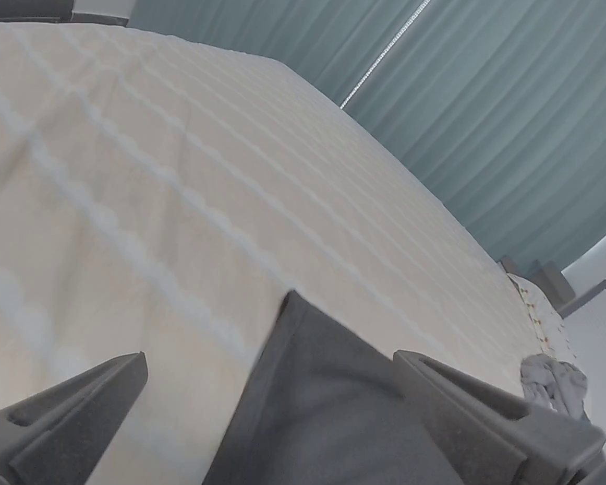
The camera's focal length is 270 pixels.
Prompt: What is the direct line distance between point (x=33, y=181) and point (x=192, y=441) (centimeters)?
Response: Straight line: 19.4 cm.

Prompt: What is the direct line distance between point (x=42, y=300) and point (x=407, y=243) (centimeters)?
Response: Straight line: 50.2 cm.

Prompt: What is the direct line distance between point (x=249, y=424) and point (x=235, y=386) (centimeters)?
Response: Straight line: 2.5 cm.

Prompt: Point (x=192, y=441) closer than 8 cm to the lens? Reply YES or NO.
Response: NO

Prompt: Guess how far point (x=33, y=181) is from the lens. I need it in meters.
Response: It's 0.127 m away.

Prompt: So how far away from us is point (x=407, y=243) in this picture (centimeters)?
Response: Close to 48.4 cm.

